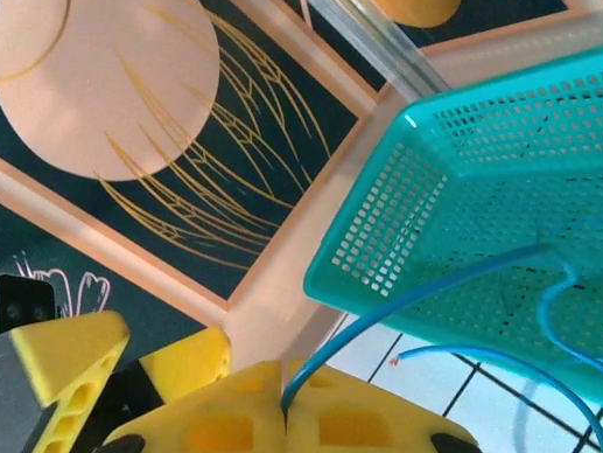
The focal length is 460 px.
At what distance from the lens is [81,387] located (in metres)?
0.172

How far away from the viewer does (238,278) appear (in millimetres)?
620

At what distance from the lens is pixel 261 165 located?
0.602 meters

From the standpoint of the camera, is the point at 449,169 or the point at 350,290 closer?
the point at 350,290

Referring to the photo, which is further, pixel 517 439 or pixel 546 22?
pixel 546 22

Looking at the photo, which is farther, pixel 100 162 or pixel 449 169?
pixel 449 169

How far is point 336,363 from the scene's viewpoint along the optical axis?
555 mm

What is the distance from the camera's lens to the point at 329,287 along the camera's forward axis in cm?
48.7

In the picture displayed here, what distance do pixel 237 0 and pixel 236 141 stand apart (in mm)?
170

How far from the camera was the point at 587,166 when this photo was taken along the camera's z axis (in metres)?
0.438

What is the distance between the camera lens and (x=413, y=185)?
0.556 m

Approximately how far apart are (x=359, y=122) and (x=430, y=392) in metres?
0.363

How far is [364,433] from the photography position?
0.240 ft

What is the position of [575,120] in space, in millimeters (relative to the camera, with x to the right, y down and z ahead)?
(242, -94, 417)

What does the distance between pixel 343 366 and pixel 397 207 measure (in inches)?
7.69

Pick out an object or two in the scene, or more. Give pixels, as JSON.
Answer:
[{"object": "blue cable", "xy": [429, 288]}]

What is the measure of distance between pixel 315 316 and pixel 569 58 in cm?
42.8

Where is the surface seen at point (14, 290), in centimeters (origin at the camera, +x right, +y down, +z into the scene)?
(-15.9, 3.5, 24.5)
